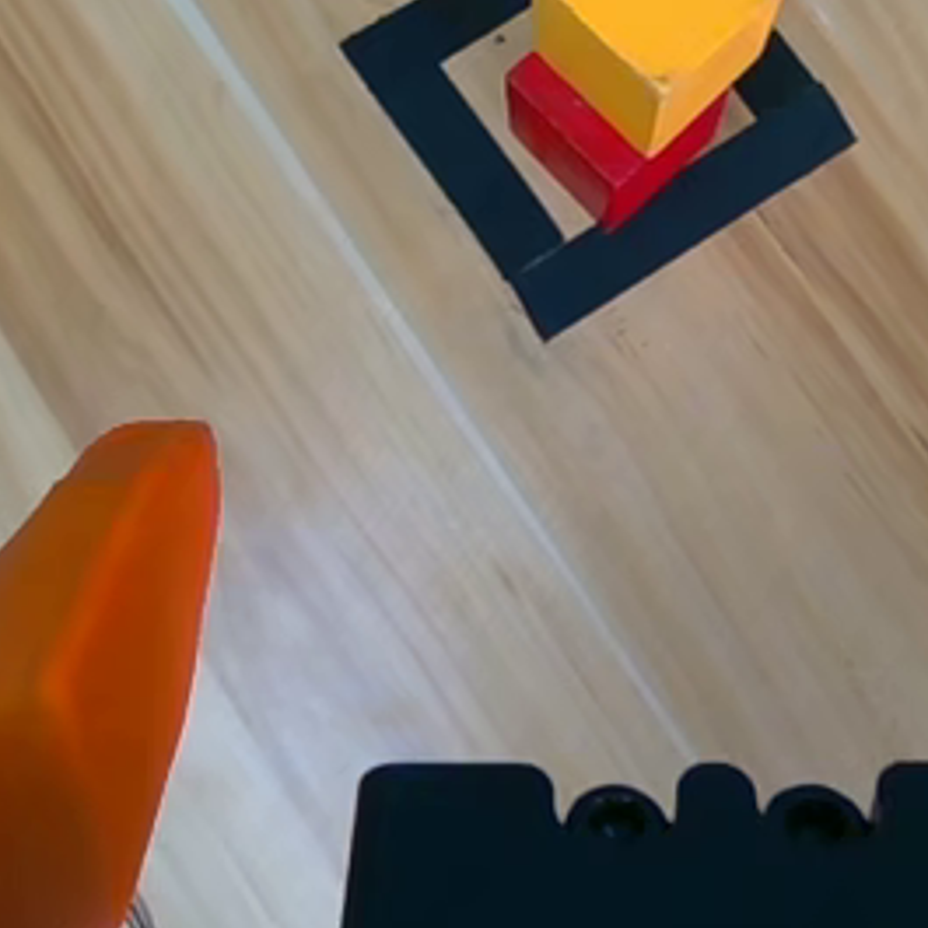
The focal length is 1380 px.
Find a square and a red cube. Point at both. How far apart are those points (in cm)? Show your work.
Square: at (565, 281), depth ≈ 36.8 cm
Red cube: at (611, 176), depth ≈ 34.2 cm
Difference across the image ≈ 2.6 cm
Depth difference = 36.8 - 34.2 = 2.6 cm
Straight-line distance = √(difference across the image² + depth difference²) = √(2.6² + 2.6²) = 3.7 cm
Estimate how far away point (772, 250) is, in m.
0.370
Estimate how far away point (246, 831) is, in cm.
34.6
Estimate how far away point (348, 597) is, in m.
0.355
